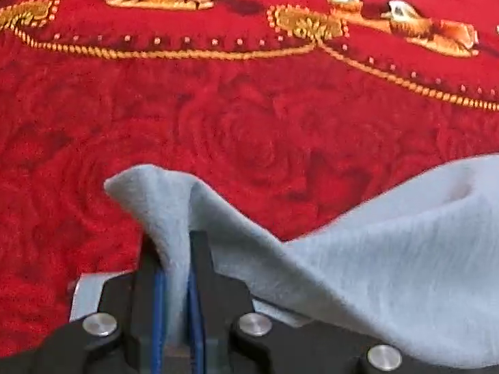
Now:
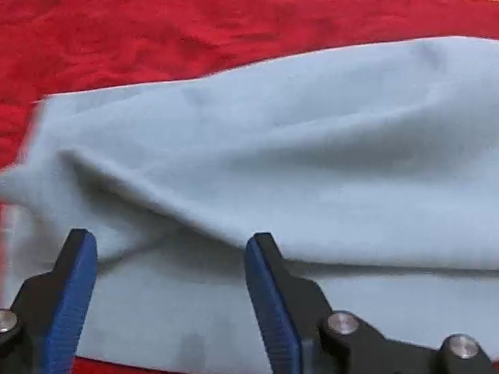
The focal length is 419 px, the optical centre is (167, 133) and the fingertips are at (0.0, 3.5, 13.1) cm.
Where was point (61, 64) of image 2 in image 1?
[82, 233]
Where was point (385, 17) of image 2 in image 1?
[412, 156]
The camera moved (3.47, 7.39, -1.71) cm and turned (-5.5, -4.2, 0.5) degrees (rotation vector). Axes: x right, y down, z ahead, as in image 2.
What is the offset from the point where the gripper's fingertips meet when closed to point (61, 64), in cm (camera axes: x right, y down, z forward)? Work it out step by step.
In image 1: (82, 233)
Lens distortion: small
Without the rotation = (82, 233) rotated by (5.5, 4.2, -0.5) degrees = (115, 191)
Disparity in y = 191 − 64 = 127 px
Pixels from centre = 191 − 133 = 58 px
Depth = (focal length × move down − pixels from centre × move ahead) / disparity = (419 × 7.39 − 58 × (-1.71)) / 127 = (3096.41 − (-99.18)) / 127 = 3195.59 / 127 = 25.2 cm
Right of the camera ≈ -6.5 cm
Down from the camera ≈ -4.3 cm
From the fingertips = (right, down, depth) − fingertips = (-6.5, -4.3, 25.2) − (0.0, 3.5, 13.1) = (-6.5, -7.8, 12.1) cm
If I closed now, would that point be between the fingertips? no
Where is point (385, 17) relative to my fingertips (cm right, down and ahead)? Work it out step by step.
In image 1: (412, 156)
Lens distortion: too large to triangulate
Depth ≈ 26.4 cm
Right of the camera ≈ 15.8 cm
Down from the camera ≈ -8.4 cm
From the fingertips = (right, down, depth) − fingertips = (15.8, -8.4, 26.4) − (0.0, 3.5, 13.1) = (15.8, -11.9, 13.3) cm
If I closed now, would that point be between the fingertips? no
